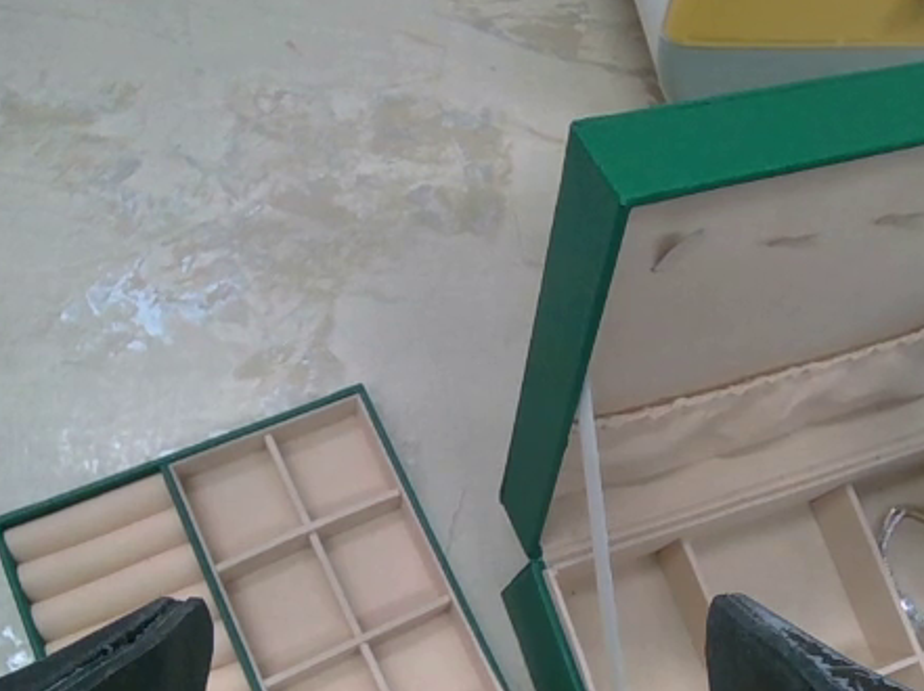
[request] gap between jaw tips and the box at (837, 241) (cm)?
[reply] 19.0
